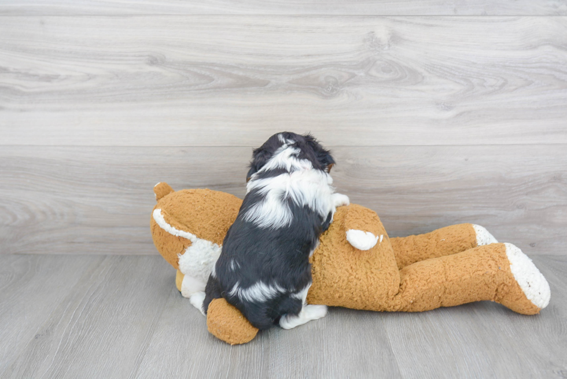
**Question:** The black and white puppy at (277, 234) width?
**Answer:** I'd say 11.3 cm.

**Question:** What's the depth to the teddy bear at (350, 261)?
**Answer:** 73.0 cm or so.

**Question:** Tell me the distance from the viewpoint to the black and white puppy at (277, 234).
**Answer:** That's 67.5 cm.

**Question:** length the teddy bear at (350, 261) please
**Answer:** My estimate is 55.2 cm.

